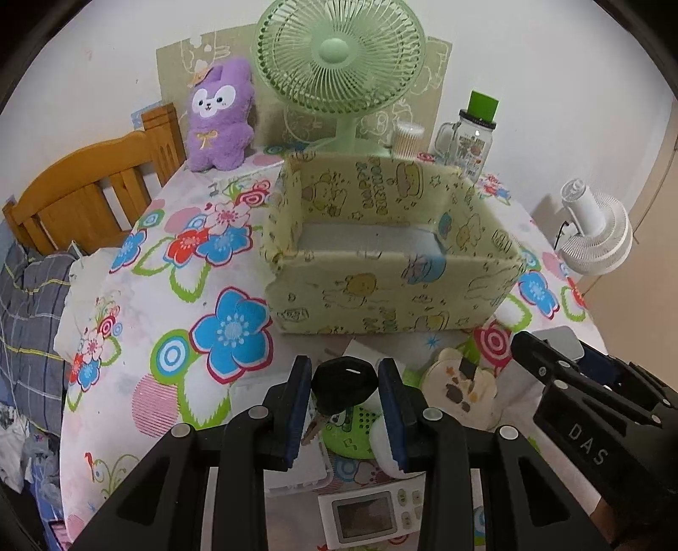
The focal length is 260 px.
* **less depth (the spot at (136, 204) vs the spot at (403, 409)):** The spot at (403, 409).
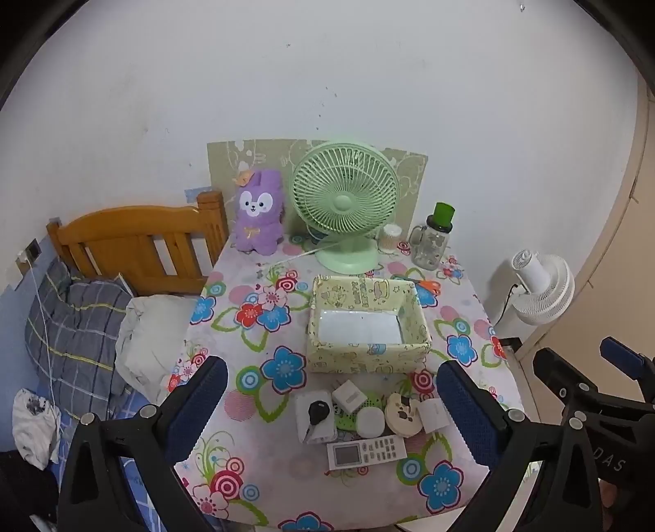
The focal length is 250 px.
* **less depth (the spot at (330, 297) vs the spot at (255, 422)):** The spot at (255, 422).
